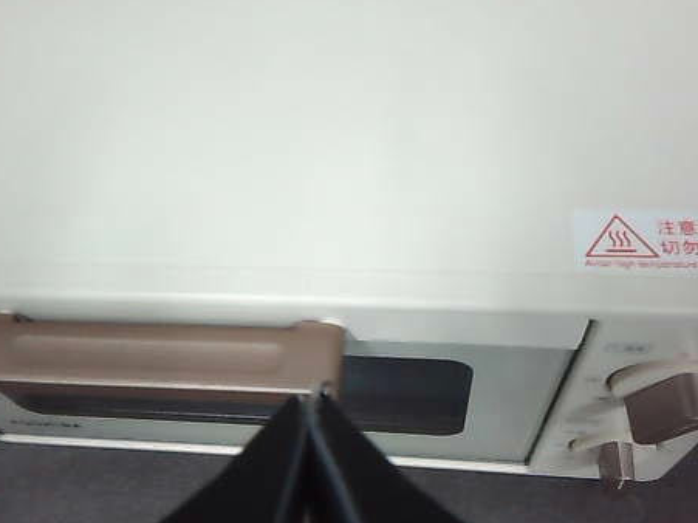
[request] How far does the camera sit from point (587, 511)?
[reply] That's 38.5 cm.
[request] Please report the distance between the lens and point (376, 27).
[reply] It's 29.4 cm away.
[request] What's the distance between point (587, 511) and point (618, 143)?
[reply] Just about 22.5 cm.
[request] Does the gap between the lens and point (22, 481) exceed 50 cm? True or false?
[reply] False.
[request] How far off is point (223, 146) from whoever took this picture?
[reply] Its depth is about 26.7 cm.
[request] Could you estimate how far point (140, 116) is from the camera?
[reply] It's 27.8 cm away.
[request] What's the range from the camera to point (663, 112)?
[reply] 25.6 cm from the camera.
